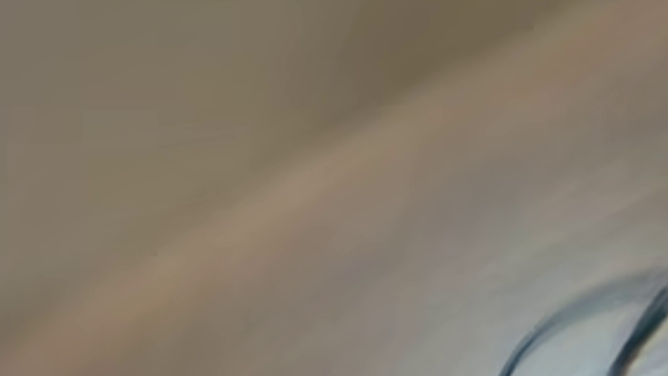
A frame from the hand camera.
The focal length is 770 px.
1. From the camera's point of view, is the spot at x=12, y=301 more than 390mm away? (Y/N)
Y.
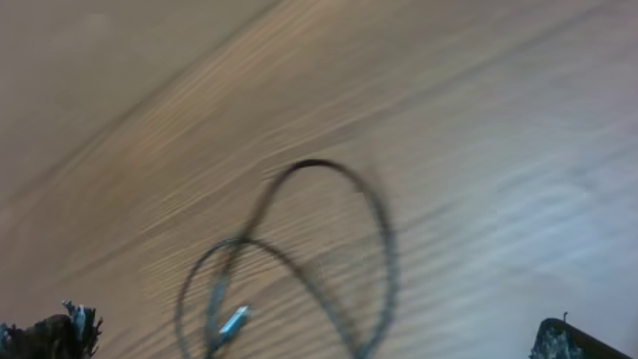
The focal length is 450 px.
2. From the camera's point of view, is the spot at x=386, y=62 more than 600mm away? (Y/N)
N.
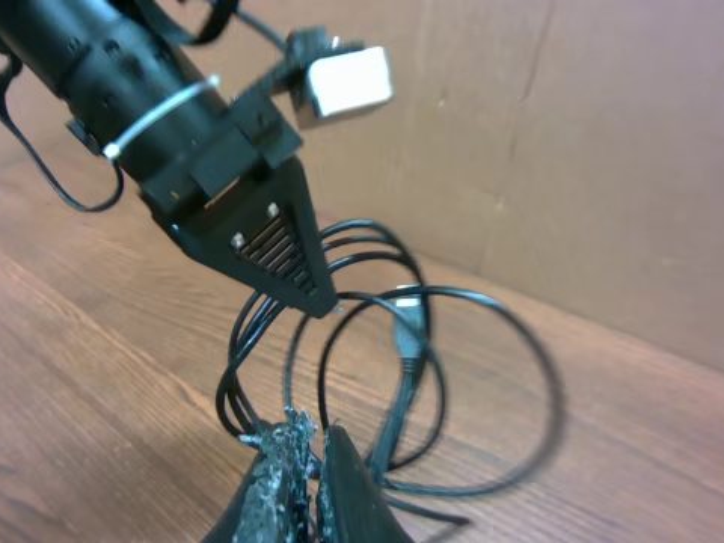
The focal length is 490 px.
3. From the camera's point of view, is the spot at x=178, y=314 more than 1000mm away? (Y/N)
N.
